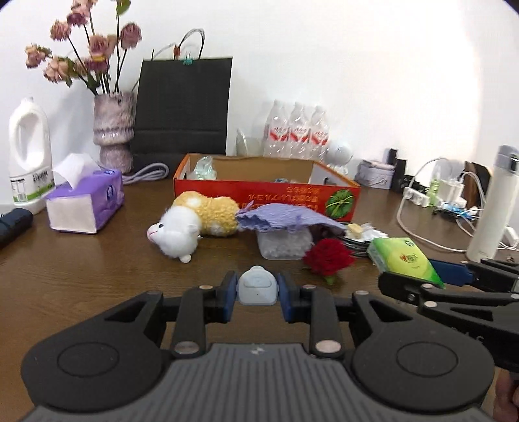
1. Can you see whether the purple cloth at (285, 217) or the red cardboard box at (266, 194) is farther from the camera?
The red cardboard box
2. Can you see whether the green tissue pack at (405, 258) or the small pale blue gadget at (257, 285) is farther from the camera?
The green tissue pack
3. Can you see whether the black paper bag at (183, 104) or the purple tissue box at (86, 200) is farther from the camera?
The black paper bag
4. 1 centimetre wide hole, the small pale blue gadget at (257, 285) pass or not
Nope
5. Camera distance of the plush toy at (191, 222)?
29.7 centimetres
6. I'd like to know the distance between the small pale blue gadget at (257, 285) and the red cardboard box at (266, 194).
27.2 centimetres
